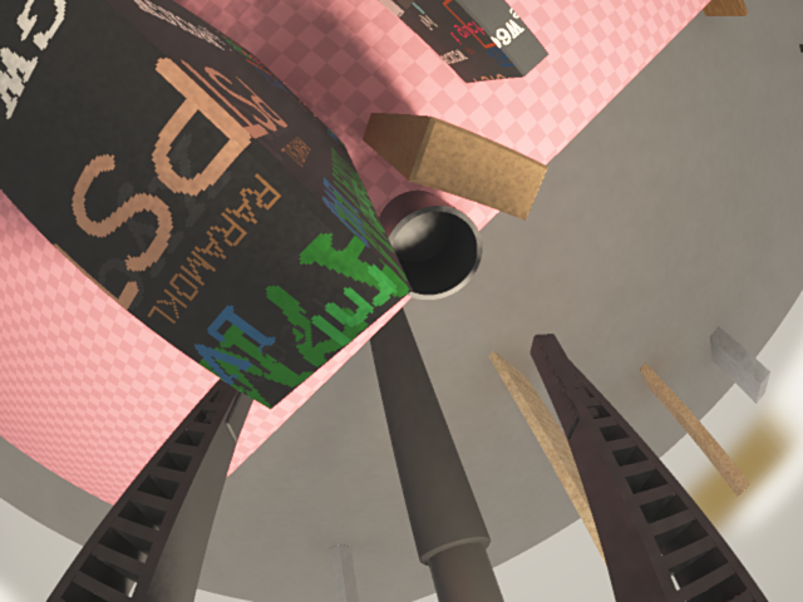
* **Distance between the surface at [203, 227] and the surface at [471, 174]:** 5 centimeters
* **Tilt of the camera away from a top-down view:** 32 degrees
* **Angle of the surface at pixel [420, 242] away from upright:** 90 degrees
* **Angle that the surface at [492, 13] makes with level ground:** 0 degrees
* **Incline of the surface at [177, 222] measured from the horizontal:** 0 degrees
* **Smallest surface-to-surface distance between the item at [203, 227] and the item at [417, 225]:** 3 centimeters
